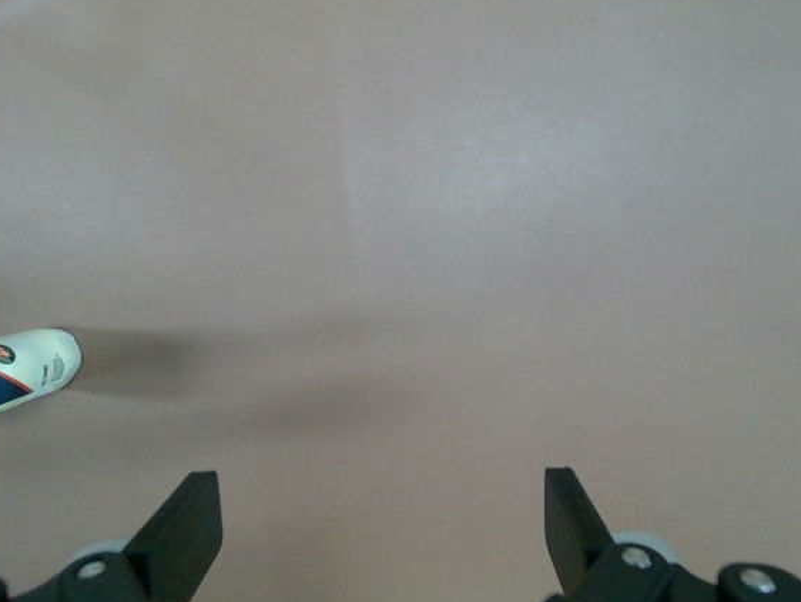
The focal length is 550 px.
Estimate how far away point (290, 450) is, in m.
0.645
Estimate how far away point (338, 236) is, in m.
0.623
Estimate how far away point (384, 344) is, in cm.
63.5
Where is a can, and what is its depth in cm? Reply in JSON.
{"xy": [17, 370], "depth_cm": 52.2}
